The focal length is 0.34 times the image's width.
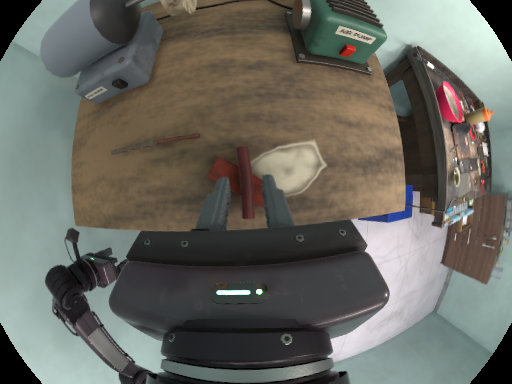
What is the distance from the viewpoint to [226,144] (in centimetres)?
21.2

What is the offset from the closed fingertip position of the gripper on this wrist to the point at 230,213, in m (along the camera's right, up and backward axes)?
(-0.023, -0.034, -0.052)

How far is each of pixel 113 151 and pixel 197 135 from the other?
15.3 cm

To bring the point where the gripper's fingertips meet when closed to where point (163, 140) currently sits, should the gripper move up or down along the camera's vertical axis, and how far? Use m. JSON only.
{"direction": "up", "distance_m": 0.063}

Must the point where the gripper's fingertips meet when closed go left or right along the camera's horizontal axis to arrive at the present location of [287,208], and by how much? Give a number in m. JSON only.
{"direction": "right", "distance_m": 0.030}

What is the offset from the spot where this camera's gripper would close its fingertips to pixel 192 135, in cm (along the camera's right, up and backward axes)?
(-7.2, 6.6, -4.1)

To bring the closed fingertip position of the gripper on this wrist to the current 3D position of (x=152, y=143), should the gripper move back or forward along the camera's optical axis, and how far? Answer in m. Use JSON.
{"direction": "forward", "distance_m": 0.042}

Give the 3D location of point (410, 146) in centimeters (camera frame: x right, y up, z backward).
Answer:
(113.5, 33.4, -88.1)

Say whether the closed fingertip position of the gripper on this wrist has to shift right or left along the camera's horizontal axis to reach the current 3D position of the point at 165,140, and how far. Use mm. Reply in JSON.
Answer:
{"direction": "left", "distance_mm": 112}

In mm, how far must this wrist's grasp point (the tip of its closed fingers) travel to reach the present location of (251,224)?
71

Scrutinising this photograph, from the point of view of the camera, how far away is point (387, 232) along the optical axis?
3.569ft

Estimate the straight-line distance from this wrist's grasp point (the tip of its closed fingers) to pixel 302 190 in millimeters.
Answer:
86

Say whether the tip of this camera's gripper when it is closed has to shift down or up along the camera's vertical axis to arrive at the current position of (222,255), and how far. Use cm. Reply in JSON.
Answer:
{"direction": "down", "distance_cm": 3.2}

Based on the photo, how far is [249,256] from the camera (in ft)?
0.209

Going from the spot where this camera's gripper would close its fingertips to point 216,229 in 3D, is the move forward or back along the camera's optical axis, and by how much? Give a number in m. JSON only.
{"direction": "back", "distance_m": 0.066}

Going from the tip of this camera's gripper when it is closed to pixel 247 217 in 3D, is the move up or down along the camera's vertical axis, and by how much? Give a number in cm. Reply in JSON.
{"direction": "down", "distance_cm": 3.4}

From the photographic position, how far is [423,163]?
409 mm

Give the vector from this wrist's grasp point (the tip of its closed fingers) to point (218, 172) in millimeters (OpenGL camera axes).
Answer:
(-33, 16, -30)
